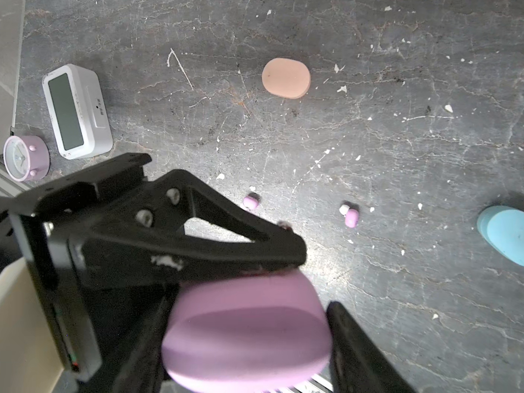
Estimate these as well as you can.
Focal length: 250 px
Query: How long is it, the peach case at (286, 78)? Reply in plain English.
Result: A ruler laid along the peach case at (286, 78) would read about 6.0 cm.
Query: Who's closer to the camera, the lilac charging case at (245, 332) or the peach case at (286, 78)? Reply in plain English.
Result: Measured from the camera, the closer of the lilac charging case at (245, 332) and the peach case at (286, 78) is the lilac charging case.
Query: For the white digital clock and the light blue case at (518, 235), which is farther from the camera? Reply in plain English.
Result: Given the white digital clock and the light blue case at (518, 235), the farther one from the lens is the white digital clock.
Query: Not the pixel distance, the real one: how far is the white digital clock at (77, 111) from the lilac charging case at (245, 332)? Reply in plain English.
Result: The straight-line distance between the white digital clock and the lilac charging case at (245, 332) is 43.8 cm.
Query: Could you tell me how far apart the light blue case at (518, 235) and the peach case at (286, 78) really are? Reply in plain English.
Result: Between the light blue case at (518, 235) and the peach case at (286, 78), the distance is 27.8 cm.
